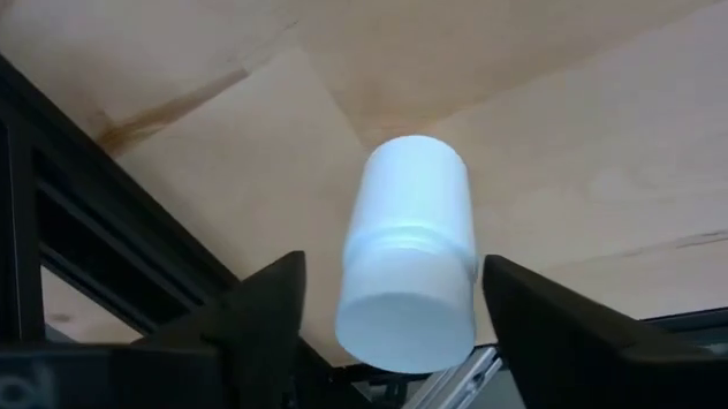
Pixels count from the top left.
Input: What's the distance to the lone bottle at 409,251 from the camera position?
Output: 10.4 centimetres
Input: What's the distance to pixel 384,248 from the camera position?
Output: 10.7 centimetres
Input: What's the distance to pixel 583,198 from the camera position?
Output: 16.9 centimetres
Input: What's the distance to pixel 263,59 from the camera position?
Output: 14.2 centimetres
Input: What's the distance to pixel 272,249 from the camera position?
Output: 21.4 centimetres
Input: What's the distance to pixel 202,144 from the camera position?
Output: 17.3 centimetres
